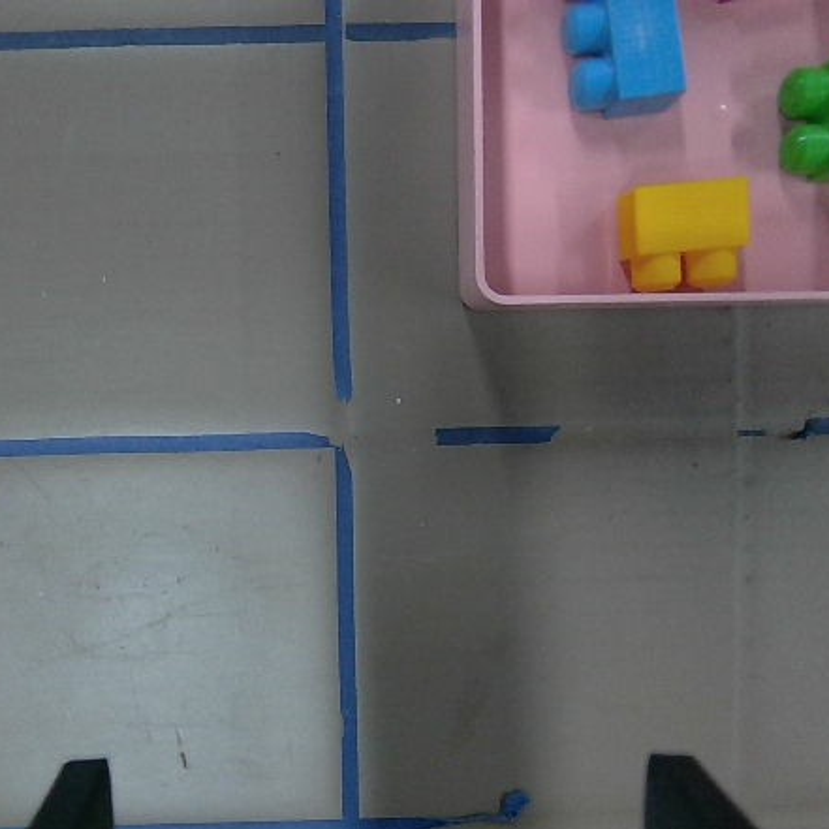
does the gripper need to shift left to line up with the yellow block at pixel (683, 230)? no
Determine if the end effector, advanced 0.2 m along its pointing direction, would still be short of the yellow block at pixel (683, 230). yes
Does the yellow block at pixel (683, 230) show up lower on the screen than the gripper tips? no
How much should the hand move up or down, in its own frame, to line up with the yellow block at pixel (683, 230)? 0.144 m up
